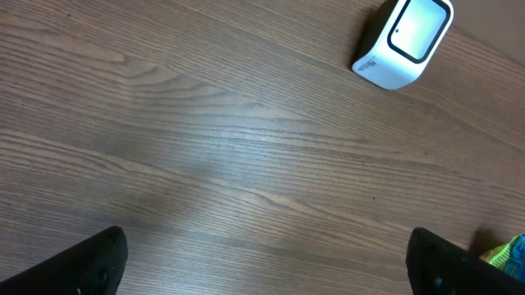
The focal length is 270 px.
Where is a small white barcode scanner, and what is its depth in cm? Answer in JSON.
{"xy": [408, 25], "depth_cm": 36.4}
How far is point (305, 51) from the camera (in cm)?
40.1
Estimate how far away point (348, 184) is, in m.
0.42
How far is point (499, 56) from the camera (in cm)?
52.3
